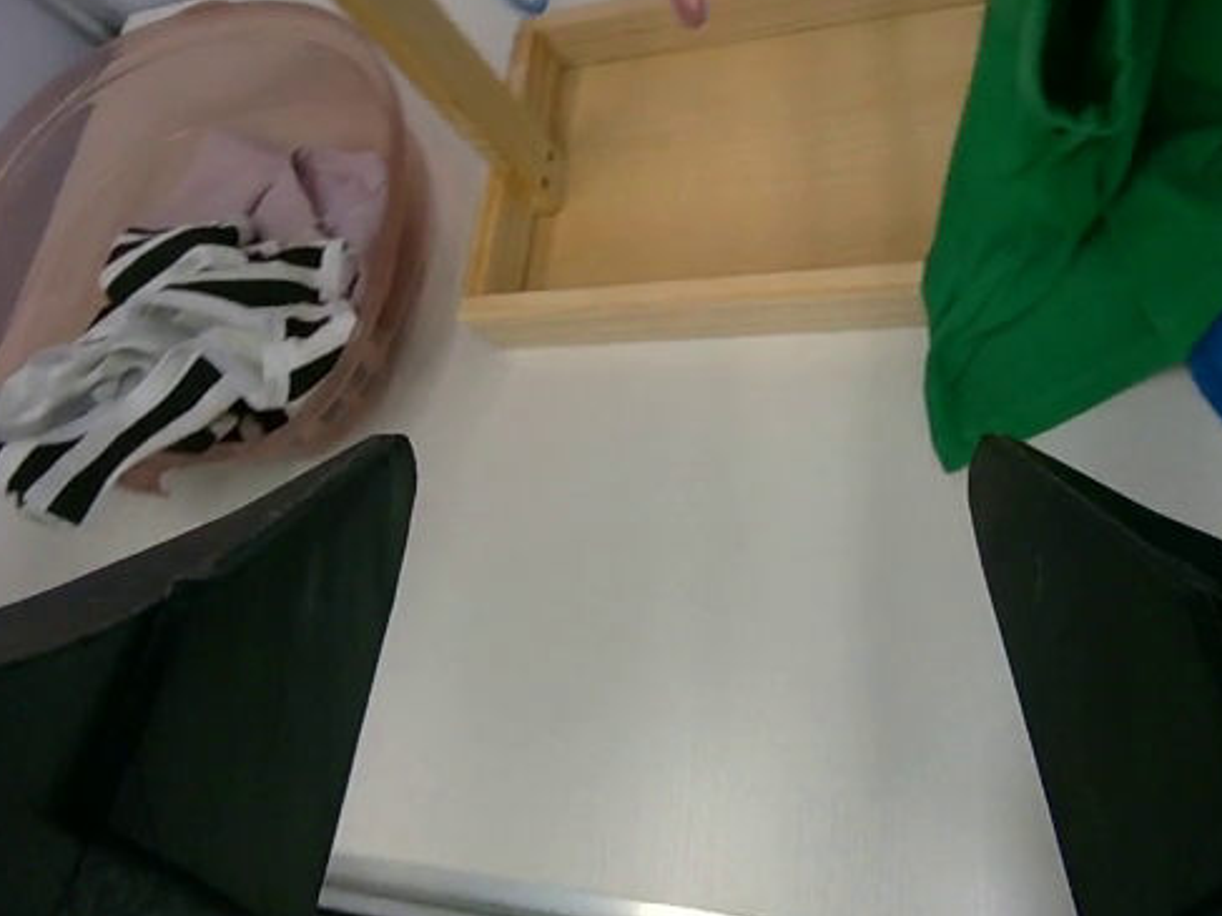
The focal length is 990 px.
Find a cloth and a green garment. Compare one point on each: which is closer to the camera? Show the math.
Cloth: pixel (219, 332), depth ≈ 59.0 cm
Green garment: pixel (1127, 184), depth ≈ 47.5 cm
Depths: 47.5 < 59.0
Closer to the camera: green garment
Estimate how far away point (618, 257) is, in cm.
64.6
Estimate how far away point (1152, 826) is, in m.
0.09
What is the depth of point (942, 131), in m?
0.60
